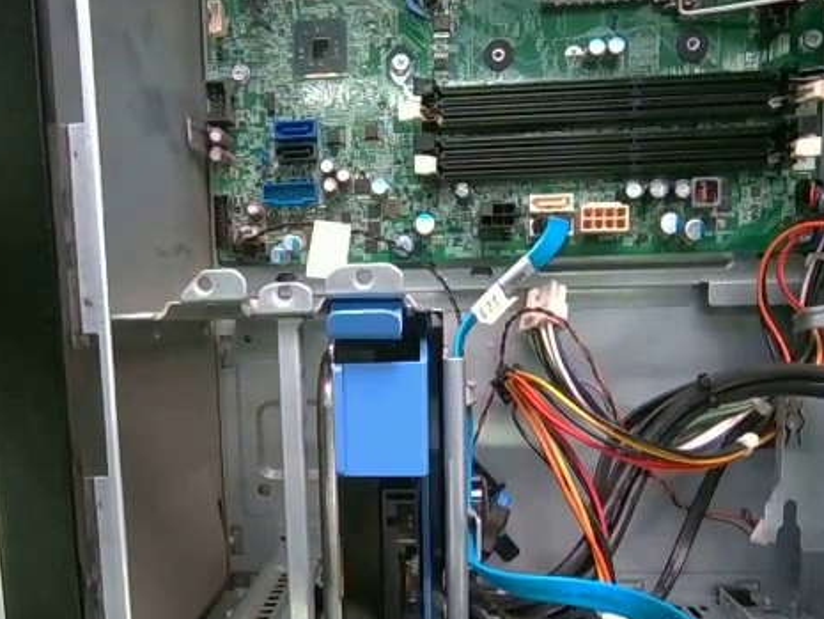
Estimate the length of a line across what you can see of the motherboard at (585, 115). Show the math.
True size ~ 23.2 cm
Endpoints: (208, 115), (819, 115)
Size in pixels = 819 - 208 = 611 px
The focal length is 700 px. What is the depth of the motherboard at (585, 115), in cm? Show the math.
Distance from the camera = focal length * true size / size in pixels = 700 * 23.2 / 611 = 26.6 cm
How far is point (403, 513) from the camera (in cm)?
16.7
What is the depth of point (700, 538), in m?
0.31
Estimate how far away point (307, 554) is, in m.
0.17
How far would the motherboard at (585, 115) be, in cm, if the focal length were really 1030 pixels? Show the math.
Distance from the camera = focal length * true size / size in pixels = 1030 * 23.2 / 611 = 39.1 cm
